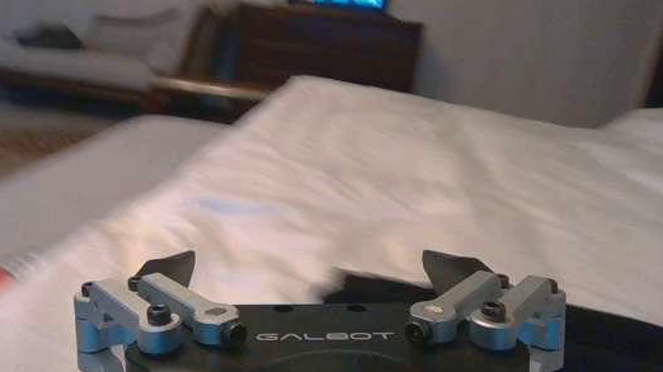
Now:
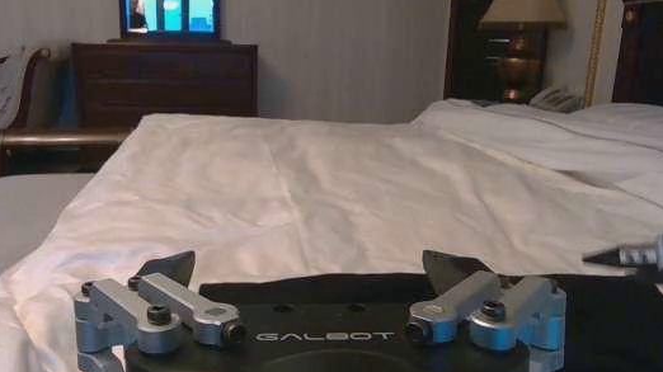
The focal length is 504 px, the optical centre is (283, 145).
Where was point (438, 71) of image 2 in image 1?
[637, 79]
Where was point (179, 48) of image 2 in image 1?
[342, 18]
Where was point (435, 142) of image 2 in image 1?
[645, 155]
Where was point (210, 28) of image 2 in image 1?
[375, 2]
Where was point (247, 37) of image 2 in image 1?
[414, 14]
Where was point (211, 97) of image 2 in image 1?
[366, 72]
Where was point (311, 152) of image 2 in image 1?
[480, 141]
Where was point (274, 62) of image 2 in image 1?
[439, 45]
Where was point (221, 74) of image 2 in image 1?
[380, 49]
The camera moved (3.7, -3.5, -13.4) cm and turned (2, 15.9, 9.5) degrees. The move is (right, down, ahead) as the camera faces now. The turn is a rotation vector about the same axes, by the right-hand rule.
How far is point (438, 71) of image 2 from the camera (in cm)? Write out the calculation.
In image 1: (637, 79)
Lens distortion: small
Without the rotation = (637, 79) rotated by (-2, -15.9, -9.5) degrees = (446, 65)
Shift in x = 446 - 438 = 8 px, too small to triangulate
Depth ≈ 401.6 cm
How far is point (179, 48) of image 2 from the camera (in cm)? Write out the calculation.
In image 1: (342, 18)
Lens distortion: small
Without the rotation = (342, 18) rotated by (-2, -15.9, -9.5) degrees = (181, 39)
Shift in y = 39 - 48 = -9 px, too small to triangulate
Depth ≈ 317.2 cm
